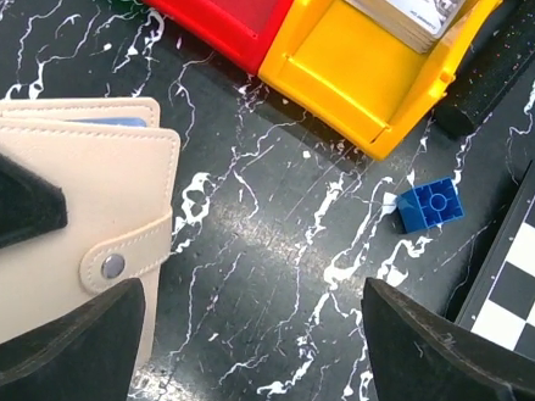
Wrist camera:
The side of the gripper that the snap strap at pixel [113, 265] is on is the left.
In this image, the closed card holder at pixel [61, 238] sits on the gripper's left.
